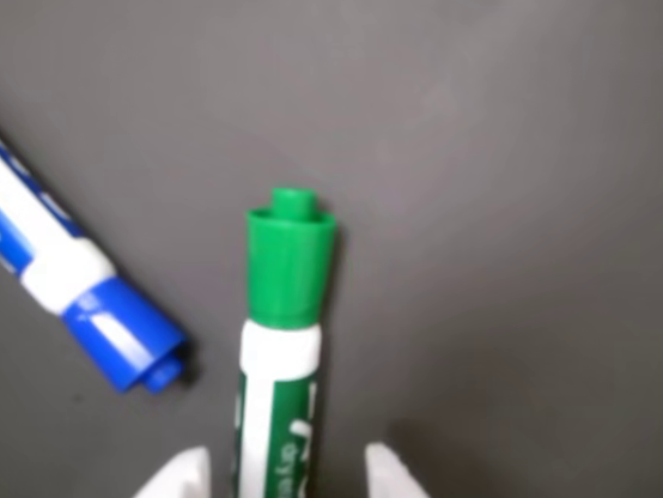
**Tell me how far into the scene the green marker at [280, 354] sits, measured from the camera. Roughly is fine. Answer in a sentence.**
The green marker at [280, 354] is at a depth of 0.09 m.

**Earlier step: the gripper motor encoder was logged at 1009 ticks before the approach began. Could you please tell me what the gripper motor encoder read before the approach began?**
The gripper motor encoder read 1009 ticks.

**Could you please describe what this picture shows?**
A green dry erase marker and a blue marker lie on a dark grey surface, with the pale tips of a gripper visible at the bottom edge.

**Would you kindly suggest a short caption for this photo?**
Two capped markers on grey

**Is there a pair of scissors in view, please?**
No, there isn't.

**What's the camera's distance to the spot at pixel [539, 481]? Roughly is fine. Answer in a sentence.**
The estimated depth of the spot at pixel [539, 481] from the camera is 0.10 m.

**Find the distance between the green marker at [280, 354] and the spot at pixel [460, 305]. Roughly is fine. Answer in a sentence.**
In the real scene, the green marker at [280, 354] and the spot at pixel [460, 305] are separated by 0.04 m, point to point.

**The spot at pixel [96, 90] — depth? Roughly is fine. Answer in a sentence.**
Relative to the camera, the spot at pixel [96, 90] sits at a depth of 0.11 m.

